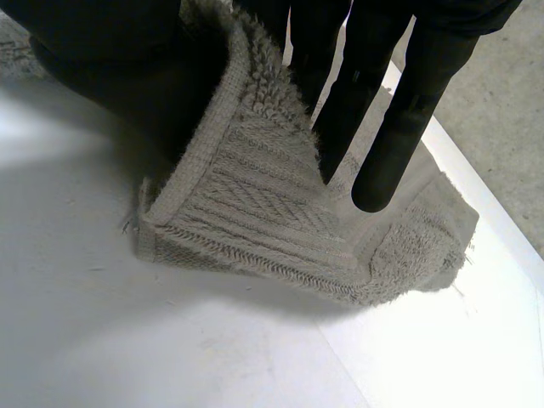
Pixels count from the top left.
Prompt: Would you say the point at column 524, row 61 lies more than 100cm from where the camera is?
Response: no

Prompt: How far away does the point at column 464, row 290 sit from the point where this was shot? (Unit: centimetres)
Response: 27.2cm

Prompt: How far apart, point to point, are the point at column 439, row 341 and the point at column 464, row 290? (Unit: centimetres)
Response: 8.3cm

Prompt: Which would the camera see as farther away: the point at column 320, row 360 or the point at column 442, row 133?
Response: the point at column 442, row 133

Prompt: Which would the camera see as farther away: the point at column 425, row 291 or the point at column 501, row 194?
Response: the point at column 501, row 194

